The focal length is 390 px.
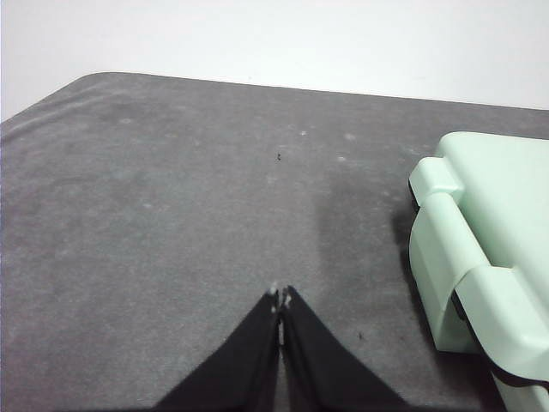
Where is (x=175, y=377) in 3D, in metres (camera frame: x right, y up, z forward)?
(-0.060, -0.098, 0.224)

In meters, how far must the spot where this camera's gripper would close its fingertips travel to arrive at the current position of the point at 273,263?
0.186

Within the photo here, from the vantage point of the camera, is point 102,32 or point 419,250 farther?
point 102,32

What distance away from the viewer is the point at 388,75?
0.676 meters

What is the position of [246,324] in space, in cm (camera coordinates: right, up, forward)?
(-0.8, -2.9, 9.5)

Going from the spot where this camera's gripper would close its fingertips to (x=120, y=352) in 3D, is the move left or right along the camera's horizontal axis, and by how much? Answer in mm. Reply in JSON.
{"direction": "left", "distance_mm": 97}

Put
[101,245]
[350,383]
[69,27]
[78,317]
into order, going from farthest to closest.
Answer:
[69,27] > [101,245] > [78,317] > [350,383]

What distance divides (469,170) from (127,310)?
257 millimetres

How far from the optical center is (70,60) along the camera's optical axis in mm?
681

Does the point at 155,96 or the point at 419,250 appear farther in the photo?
the point at 155,96

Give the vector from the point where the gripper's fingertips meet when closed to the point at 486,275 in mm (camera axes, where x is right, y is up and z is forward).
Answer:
(104, -6, 77)

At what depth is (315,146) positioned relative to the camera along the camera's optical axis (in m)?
0.497

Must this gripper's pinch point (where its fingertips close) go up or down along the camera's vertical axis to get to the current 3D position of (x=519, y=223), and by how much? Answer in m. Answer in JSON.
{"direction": "up", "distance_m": 0.020}

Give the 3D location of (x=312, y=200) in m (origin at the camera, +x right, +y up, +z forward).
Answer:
(0.032, 0.006, 0.388)

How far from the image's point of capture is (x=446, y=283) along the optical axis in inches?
9.05

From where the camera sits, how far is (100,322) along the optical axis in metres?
0.251

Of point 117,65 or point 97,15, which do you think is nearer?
point 97,15

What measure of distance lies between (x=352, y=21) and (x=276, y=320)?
637mm

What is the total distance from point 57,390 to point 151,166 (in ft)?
0.838

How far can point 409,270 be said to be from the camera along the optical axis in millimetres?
311

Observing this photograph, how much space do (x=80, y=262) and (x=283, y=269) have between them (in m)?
0.154

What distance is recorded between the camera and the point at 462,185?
27.7 centimetres

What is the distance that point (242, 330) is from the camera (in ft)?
0.302

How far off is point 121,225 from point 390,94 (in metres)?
0.533

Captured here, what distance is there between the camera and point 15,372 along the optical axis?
0.218 m

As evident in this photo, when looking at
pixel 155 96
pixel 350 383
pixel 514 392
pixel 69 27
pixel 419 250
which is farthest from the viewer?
pixel 69 27

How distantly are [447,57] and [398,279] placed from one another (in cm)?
50.5
